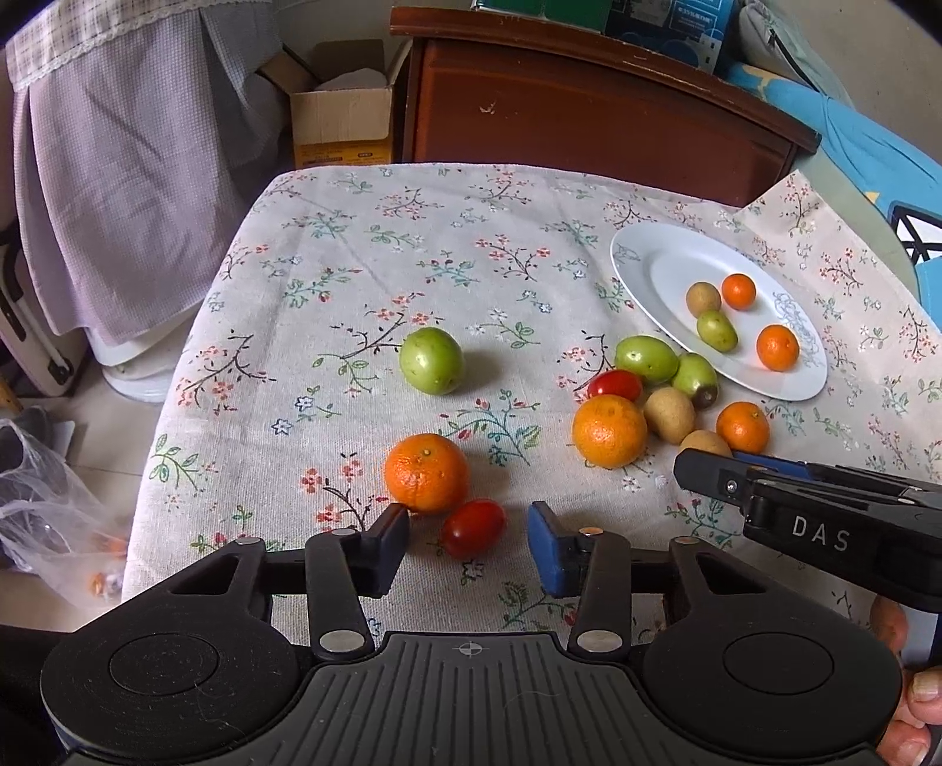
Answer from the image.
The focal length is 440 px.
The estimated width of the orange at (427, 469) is 3cm.
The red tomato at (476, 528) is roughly 2cm across.
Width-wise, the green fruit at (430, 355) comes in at 3cm.
